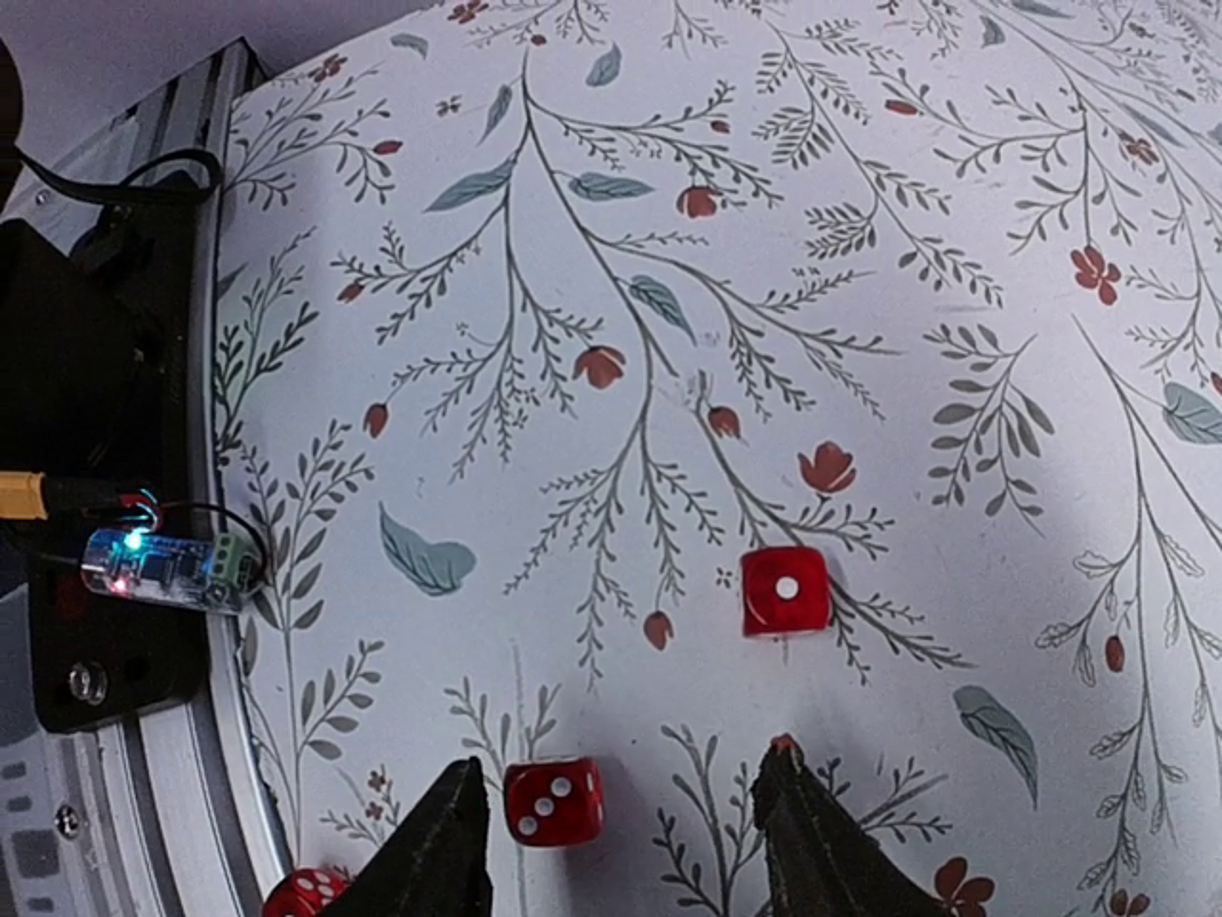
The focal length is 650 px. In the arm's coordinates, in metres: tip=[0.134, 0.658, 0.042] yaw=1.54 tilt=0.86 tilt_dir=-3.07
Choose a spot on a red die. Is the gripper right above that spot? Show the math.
Red die: pixel (554, 797)
Where the gripper would land: (639, 775)
Offset right in the picture ~ -0.014 m
Offset up in the picture ~ -0.002 m
Picture right, in the arm's axes = (cos(yaw), sin(yaw)) = (cos(1.54), sin(1.54)) = (0.031, 1.000)
Picture up, in the arm's axes = (-sin(yaw), cos(yaw)) = (-1.000, 0.031)
Move = offset right * picture right + offset up * picture up = -0.014 * (0.031, 1.000) + (-0.002) * (-1.000, 0.031) = (0.002, -0.014) m
Goal = tip + move = (0.134, 0.658) + (0.002, -0.014) = (0.136, 0.644) m
Distance to move = sqrt(0.002**2 + (-0.014)**2) = 0.014 m
Lined up (within 0.02 m)? 0.014 < 0.02, so yes
